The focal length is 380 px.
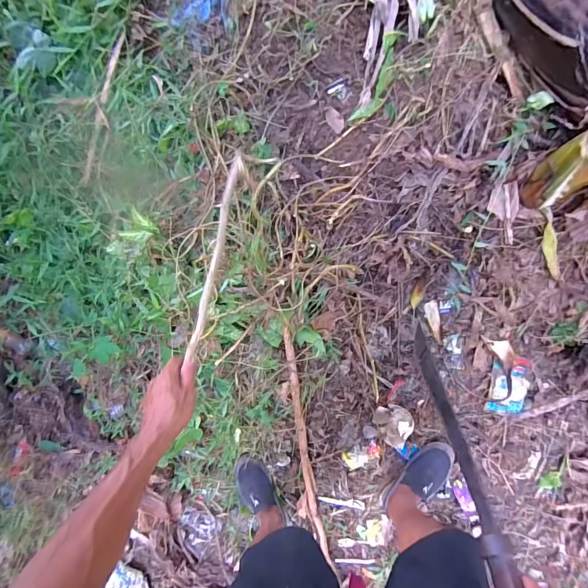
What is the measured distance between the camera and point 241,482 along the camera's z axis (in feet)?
3.745

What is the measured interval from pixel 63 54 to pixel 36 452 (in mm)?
1191

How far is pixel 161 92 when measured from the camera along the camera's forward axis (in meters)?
1.013

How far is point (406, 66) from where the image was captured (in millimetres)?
878

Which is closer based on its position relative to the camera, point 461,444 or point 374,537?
point 461,444

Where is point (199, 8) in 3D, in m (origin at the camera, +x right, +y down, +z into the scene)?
(-0.257, -0.763, 1.055)

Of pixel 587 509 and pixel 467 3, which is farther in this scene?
pixel 587 509

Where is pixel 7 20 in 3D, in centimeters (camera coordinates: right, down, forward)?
(-78.1, -74.0, 104.3)

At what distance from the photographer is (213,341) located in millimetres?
1088

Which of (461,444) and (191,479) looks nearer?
(461,444)

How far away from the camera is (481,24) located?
2.790 ft

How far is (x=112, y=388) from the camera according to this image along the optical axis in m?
1.247

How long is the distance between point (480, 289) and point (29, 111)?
1.327 meters

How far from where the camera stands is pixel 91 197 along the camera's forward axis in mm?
1088

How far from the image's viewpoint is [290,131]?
3.383ft

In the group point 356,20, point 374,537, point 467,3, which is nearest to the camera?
point 467,3

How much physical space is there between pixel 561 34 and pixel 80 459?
1.654 m

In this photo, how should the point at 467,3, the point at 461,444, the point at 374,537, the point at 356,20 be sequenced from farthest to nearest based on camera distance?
1. the point at 374,537
2. the point at 356,20
3. the point at 467,3
4. the point at 461,444

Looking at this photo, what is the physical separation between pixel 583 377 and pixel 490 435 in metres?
0.274

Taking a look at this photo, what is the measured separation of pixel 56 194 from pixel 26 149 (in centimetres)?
15.4

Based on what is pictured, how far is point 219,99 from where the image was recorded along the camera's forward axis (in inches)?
39.31

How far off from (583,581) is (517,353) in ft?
2.242

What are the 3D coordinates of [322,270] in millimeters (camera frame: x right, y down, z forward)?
(66, -54, 929)
